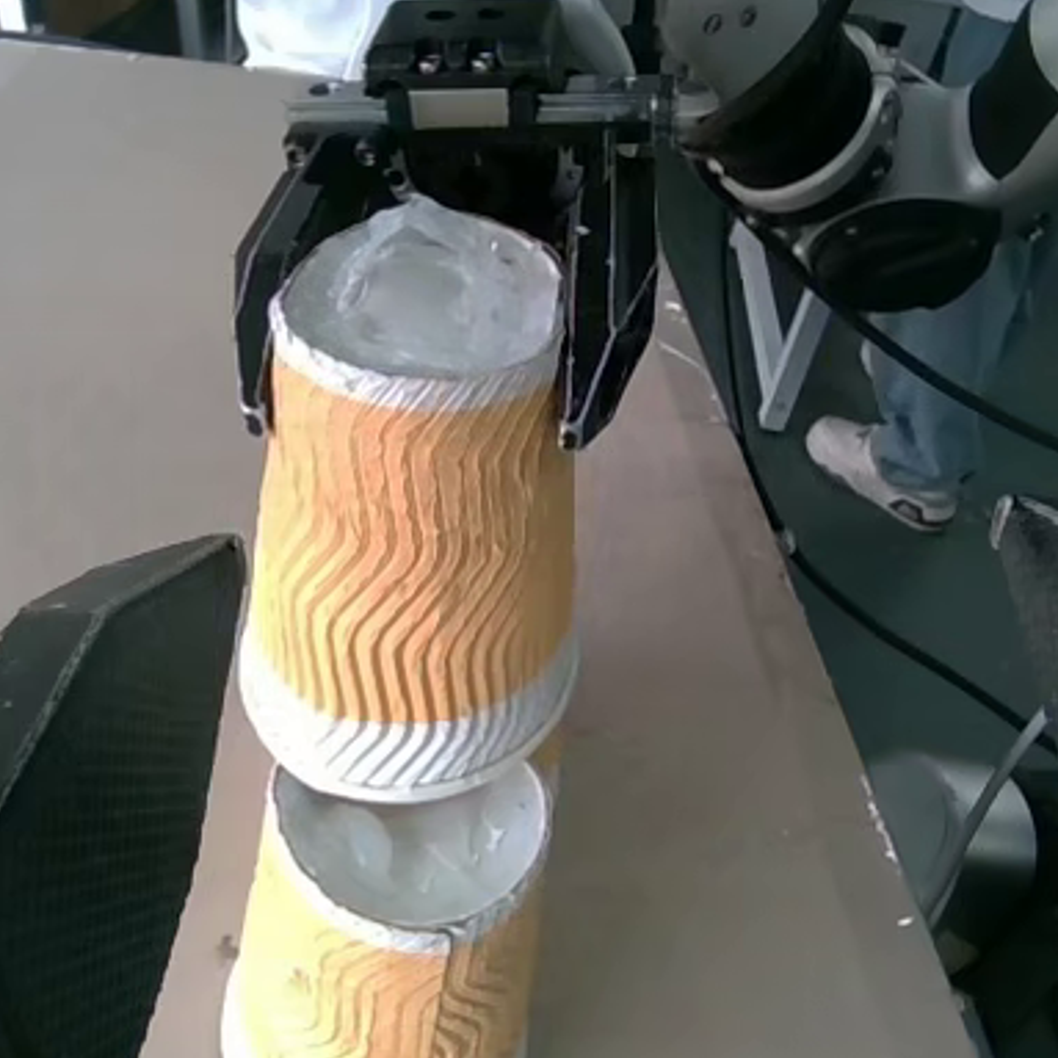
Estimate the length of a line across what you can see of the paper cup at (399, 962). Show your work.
Physical size ~ 5.7 cm
Edge pixels: (240, 948), (532, 975)
Apparent size = sqrt((532 - 240)**2 + (975 - 948)**2) = 293 px
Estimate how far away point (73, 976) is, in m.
0.066
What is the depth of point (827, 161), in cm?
35.4
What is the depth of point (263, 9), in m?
1.001
